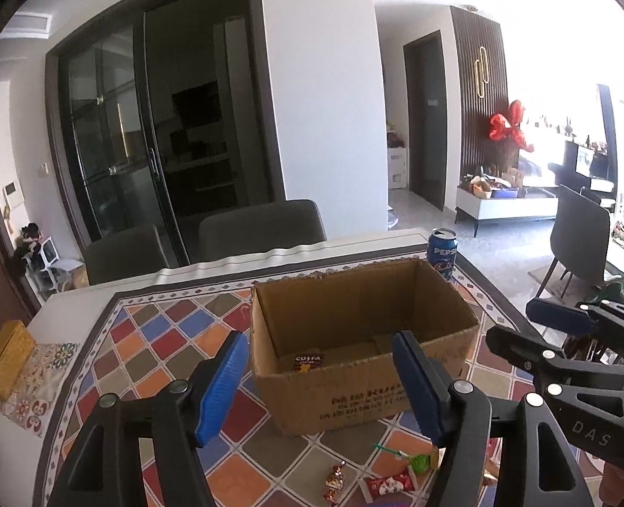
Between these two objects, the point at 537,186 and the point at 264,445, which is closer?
the point at 264,445

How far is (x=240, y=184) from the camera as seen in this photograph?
1623mm

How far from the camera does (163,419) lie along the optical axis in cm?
6.1

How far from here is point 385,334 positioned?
404 mm

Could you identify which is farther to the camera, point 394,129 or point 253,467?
point 394,129

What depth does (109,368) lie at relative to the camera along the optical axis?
0.386m

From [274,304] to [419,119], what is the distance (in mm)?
3517

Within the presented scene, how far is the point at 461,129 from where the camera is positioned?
202.3 centimetres

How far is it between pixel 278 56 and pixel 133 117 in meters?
0.928

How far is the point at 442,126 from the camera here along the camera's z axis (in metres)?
2.455

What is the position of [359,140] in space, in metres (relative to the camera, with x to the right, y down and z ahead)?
(0.252, -0.619, 1.337)

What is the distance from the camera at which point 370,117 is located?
50.38 inches

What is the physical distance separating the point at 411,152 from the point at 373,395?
3.594m

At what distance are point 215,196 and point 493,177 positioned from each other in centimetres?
300.1

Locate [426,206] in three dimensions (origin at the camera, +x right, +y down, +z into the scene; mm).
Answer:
(1364, -574, 2913)

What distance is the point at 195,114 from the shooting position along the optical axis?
7.622 feet

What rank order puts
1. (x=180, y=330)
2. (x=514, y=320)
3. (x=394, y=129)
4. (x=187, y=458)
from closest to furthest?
(x=187, y=458) → (x=514, y=320) → (x=180, y=330) → (x=394, y=129)

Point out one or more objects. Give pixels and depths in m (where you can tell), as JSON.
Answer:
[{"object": "Costa packet", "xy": [309, 361], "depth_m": 0.370}, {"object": "red-white packet", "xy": [390, 486], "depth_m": 0.192}, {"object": "open cardboard box", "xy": [358, 319], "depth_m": 0.379}, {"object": "gold-red candy", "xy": [334, 484], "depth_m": 0.206}, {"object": "Pepsi can", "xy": [442, 254], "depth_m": 0.478}, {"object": "yellow box", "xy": [5, 361]}]
